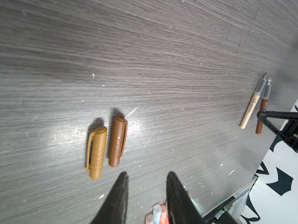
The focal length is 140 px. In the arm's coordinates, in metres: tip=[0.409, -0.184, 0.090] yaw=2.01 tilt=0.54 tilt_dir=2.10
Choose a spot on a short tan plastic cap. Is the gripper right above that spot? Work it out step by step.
Short tan plastic cap: pixel (96, 153)
Where the gripper would land: (114, 132)
Gap right in the image ≈ -0.021 m
Gap up in the image ≈ -0.017 m
Image right, in the arm's axes = (cos(yaw), sin(yaw)) = (cos(2.01), sin(2.01)) = (-0.425, 0.905)
Image up, in the arm's axes = (-sin(yaw), cos(yaw)) = (-0.905, -0.425)
Move = gap right × image right + gap up × image up = -0.021 × (-0.425, 0.905) + (-0.017) × (-0.905, -0.425) = (0.024, -0.012) m
New position = tip + move = (0.409, -0.184) + (0.024, -0.012) = (0.433, -0.196) m
Distance to move = √(0.024² + (-0.012)²) = 0.027 m
Lined up (within 0.02 m)? 0.027 ≥ 0.02, so no
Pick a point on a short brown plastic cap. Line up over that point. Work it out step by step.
Short brown plastic cap: pixel (117, 142)
Where the gripper would land: (114, 132)
Gap right in the image ≈ 0.002 m
Gap up in the image ≈ -0.012 m
Image right, in the arm's axes = (cos(yaw), sin(yaw)) = (cos(2.01), sin(2.01)) = (-0.425, 0.905)
Image up, in the arm's axes = (-sin(yaw), cos(yaw)) = (-0.905, -0.425)
Move = gap right × image right + gap up × image up = 0.002 × (-0.425, 0.905) + (-0.012) × (-0.905, -0.425) = (0.010, 0.007) m
New position = tip + move = (0.409, -0.184) + (0.010, 0.007) = (0.419, -0.177) m
Distance to move = √(0.010² + 0.007²) = 0.012 m
Lined up to begin with (within 0.02 m)? 0.012 < 0.02, so yes
